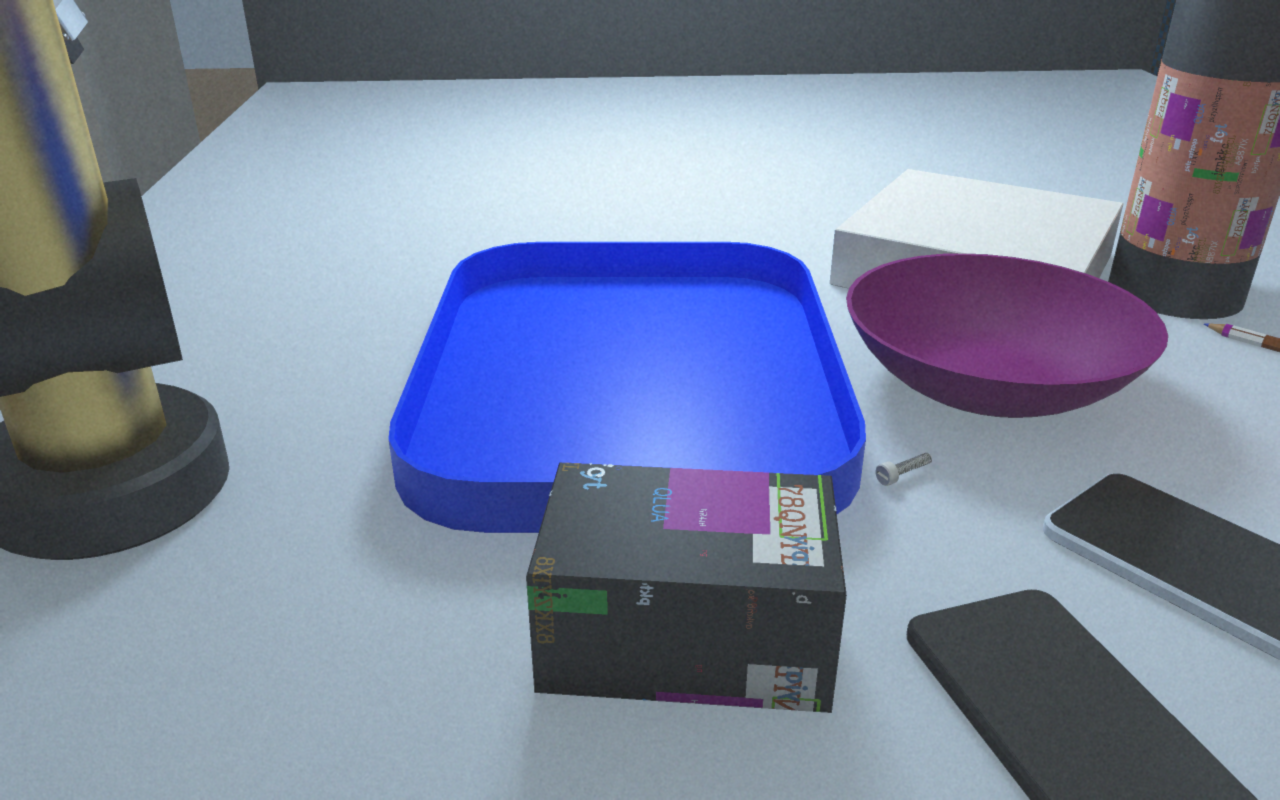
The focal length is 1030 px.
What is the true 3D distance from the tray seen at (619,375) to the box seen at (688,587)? roughly 0.265m
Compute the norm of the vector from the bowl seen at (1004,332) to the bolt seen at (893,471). roughly 0.189m
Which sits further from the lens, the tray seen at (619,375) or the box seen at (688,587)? the tray
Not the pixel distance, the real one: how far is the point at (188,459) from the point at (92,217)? roughly 0.120m
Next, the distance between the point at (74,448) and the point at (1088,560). roughly 0.461m
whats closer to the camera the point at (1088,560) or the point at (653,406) the point at (1088,560)
